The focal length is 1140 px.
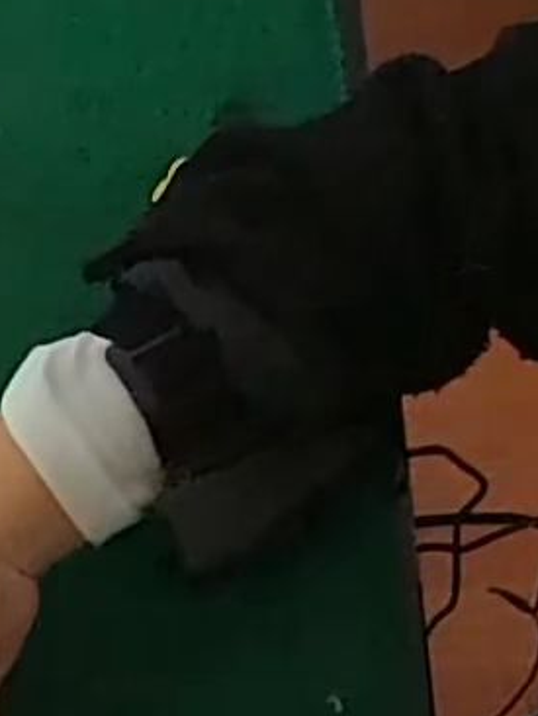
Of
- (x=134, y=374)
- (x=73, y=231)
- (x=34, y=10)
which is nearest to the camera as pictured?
(x=134, y=374)

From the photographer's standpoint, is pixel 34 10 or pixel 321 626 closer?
pixel 321 626

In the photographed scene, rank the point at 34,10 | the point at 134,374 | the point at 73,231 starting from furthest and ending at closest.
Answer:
the point at 34,10 > the point at 73,231 > the point at 134,374

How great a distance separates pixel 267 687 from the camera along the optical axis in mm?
524

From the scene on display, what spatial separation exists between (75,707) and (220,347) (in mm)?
217

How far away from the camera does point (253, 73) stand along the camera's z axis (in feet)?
3.08

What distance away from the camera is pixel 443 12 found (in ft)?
5.22

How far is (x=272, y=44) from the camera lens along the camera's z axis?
914 millimetres

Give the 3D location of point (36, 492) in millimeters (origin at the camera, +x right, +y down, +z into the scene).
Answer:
(-72, 41, 358)

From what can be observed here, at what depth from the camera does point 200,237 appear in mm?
375

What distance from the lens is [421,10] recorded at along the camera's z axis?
1.58 metres

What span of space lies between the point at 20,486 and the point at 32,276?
14.7 centimetres

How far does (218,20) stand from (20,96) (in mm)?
180

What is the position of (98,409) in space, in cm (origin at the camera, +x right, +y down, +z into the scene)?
(-5.3, 1.6, 36.3)

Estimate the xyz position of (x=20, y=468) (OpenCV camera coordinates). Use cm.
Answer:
(-7.6, 3.4, 35.6)

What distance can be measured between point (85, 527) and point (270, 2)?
1.962 ft

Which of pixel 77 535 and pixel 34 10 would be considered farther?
pixel 34 10

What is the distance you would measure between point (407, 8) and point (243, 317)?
1313 mm

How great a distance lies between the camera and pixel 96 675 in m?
0.51

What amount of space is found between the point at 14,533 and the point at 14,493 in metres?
0.01

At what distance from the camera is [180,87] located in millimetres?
949

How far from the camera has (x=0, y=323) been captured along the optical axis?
0.47 metres
